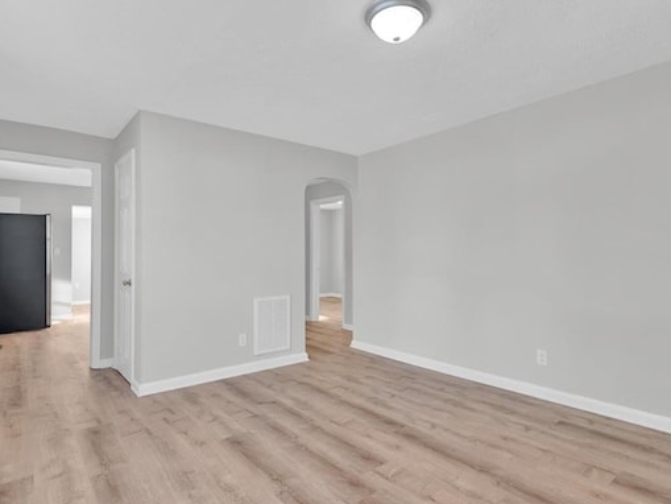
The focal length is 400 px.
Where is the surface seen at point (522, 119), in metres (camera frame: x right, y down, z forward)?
(1.66, -1.18, 3.52)

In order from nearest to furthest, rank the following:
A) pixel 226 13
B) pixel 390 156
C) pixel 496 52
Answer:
1. pixel 226 13
2. pixel 496 52
3. pixel 390 156

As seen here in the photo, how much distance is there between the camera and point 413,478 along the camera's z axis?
2191mm

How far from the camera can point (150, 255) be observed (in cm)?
354

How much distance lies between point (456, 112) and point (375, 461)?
9.73ft

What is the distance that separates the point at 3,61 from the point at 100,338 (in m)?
2.77

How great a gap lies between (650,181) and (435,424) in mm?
2309

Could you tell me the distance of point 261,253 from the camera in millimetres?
4273

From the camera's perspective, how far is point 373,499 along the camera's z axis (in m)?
2.00

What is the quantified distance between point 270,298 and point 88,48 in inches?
108

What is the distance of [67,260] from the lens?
7888mm

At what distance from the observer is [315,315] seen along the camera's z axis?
7.33 m

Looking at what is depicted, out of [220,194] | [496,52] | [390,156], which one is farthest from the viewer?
[390,156]

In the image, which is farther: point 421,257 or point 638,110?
point 421,257

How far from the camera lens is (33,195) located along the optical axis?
723 cm

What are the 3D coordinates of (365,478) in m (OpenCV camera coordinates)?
(0.16, 1.23, 2.19)

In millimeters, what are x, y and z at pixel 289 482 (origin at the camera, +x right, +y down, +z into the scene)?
(-250, 1238, 2151)

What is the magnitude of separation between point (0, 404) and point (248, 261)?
2333 mm

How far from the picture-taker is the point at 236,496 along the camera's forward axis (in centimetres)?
202

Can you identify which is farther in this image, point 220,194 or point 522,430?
point 220,194

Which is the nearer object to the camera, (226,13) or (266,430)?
(226,13)

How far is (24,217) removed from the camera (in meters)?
6.07

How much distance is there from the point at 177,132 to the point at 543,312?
3.65m
